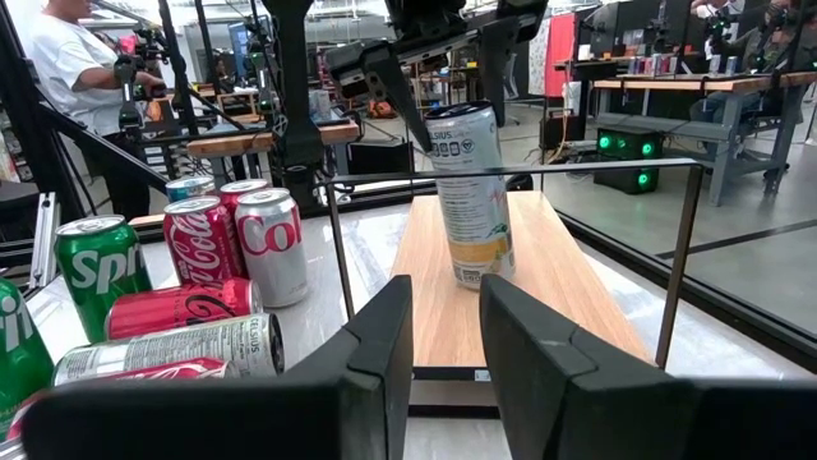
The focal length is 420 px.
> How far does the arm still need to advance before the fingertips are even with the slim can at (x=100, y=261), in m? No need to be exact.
About 0.25 m
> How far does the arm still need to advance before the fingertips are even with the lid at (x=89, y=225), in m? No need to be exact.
About 0.28 m
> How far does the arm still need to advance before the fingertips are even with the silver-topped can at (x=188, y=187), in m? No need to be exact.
About 0.35 m
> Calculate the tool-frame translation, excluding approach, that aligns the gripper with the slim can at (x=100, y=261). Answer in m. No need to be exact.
0.29 m to the left and 0.10 m down
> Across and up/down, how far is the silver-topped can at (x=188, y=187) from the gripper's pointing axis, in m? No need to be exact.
0.25 m to the left and 0.06 m down
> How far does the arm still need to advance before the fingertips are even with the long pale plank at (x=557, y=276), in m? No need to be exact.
About 0.24 m
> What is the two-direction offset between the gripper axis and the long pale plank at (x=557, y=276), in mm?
124 mm to the right and 112 mm down
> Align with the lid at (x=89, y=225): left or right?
Left
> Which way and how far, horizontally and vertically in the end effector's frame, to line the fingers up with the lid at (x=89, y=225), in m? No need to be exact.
0.32 m to the left and 0.08 m down
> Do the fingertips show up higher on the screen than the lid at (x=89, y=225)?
No
